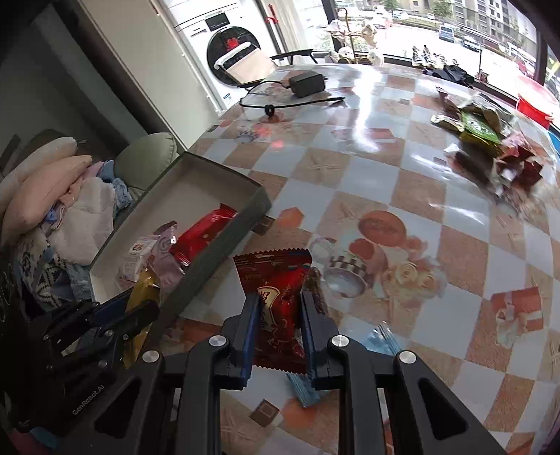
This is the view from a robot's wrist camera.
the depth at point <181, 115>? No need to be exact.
about 34 in

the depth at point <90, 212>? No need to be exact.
about 21 in

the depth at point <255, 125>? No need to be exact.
about 15 in

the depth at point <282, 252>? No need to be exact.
about 5 in

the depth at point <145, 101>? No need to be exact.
about 28 in

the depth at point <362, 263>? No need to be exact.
about 8 in

